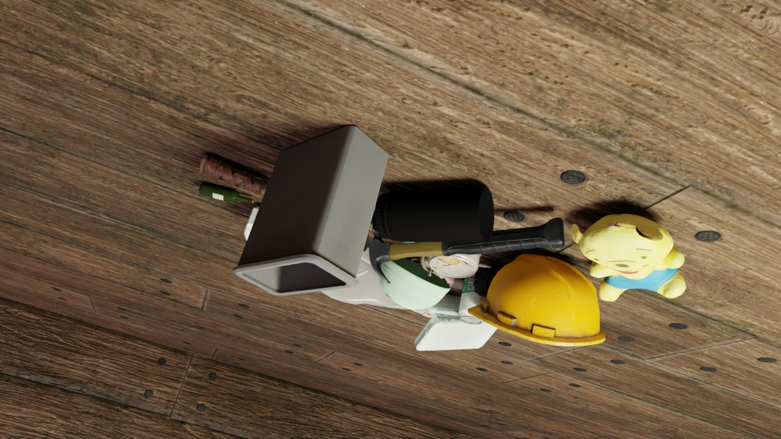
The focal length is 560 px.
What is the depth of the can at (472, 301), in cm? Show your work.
Edge pixels: (474, 274), (471, 324)
True span parallel to the image plane ≈ 10.3 cm
Span in pixels = √((474 - 471)² + (324 - 274)²) = 50 px
Distance from the camera = focal length · true span / span in pixels = 560 · 10.3 / 50 = 115.4 cm
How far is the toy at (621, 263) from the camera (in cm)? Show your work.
Edge pixels: (584, 256), (684, 256)
True span parallel to the image plane ≈ 15.8 cm
Span in pixels = 684 - 584 = 100 px
Distance from the camera = focal length · true span / span in pixels = 560 · 15.8 / 100 = 88.5 cm
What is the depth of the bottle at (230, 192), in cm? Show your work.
Edge pixels: (199, 187), (254, 201)
True span parallel to the image plane ≈ 10.8 cm
Span in pixels = √((254 - 199)² + (201 - 187)²) = 57 px
Distance from the camera = focal length · true span / span in pixels = 560 · 10.8 / 57 = 106.1 cm
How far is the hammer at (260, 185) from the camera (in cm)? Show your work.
Edge pixels: (199, 162), (370, 239)
True span parallel to the image plane ≈ 33.4 cm
Span in pixels = √((370 - 199)² + (239 - 162)²) = 188 px
Distance from the camera = focal length · true span / span in pixels = 560 · 33.4 / 188 = 99.5 cm
